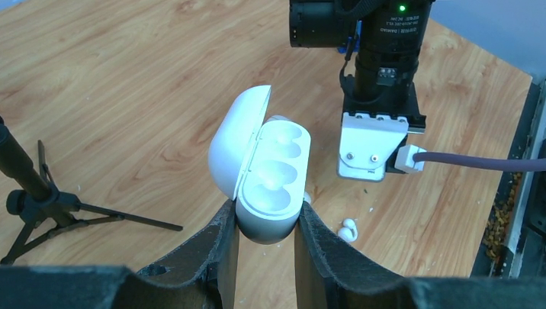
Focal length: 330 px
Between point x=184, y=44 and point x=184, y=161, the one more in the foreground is point x=184, y=161.
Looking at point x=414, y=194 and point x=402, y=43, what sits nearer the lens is point x=402, y=43.
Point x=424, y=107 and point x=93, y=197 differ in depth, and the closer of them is point x=93, y=197.
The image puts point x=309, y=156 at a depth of 43.2 centimeters.
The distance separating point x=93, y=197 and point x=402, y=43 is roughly 33.9 centimeters.
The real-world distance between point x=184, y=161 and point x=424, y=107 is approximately 38.4 centimeters.
